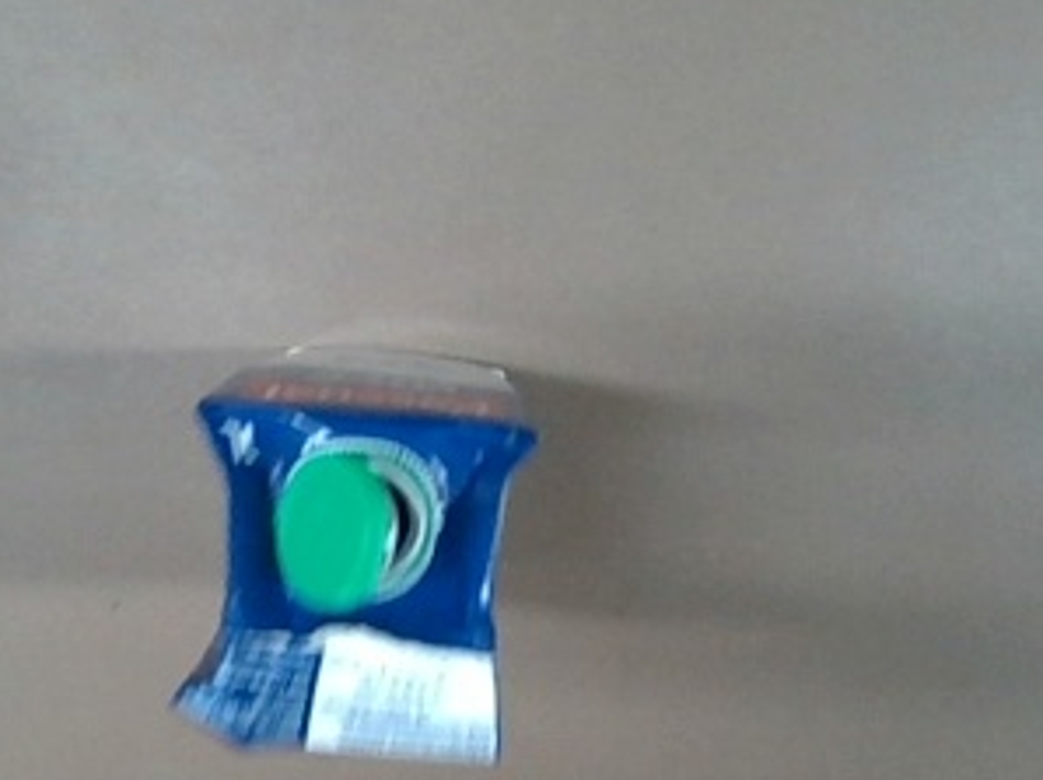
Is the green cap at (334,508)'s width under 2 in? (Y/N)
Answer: Y
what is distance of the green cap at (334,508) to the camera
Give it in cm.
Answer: Along the camera's viewing axis, the green cap at (334,508) is 26.4 cm out.
